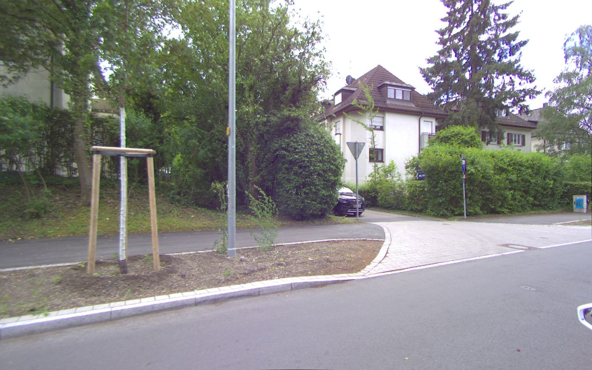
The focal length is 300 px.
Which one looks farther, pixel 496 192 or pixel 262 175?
pixel 496 192

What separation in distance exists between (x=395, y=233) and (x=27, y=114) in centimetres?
1023

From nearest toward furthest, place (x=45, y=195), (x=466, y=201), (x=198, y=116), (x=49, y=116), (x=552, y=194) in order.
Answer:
(x=45, y=195)
(x=49, y=116)
(x=198, y=116)
(x=466, y=201)
(x=552, y=194)

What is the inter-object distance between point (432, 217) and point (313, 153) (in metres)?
8.00

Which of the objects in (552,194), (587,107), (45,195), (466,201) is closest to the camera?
(45,195)

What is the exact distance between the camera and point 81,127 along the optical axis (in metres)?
9.06

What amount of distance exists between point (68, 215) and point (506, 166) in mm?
20466

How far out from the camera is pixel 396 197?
61.4 ft

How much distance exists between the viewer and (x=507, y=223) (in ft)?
41.3

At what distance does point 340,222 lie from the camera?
1093 cm

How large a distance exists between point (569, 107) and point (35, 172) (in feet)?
129

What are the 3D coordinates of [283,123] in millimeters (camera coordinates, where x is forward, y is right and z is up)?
(10678, -507, 2151)

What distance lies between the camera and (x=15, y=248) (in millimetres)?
6000

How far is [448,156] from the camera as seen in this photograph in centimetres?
1528

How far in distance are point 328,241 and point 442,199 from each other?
10.6 meters

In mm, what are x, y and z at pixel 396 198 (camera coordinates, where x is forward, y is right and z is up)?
(18335, 5903, -634)

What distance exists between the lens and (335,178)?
1162cm

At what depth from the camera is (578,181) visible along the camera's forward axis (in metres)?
21.0

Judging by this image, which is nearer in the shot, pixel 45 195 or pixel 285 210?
pixel 45 195

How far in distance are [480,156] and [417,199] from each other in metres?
3.76

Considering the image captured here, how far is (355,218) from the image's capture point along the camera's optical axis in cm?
1218

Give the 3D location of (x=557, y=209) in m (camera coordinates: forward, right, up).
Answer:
(20.10, 17.18, -1.43)

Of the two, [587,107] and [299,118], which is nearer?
[299,118]
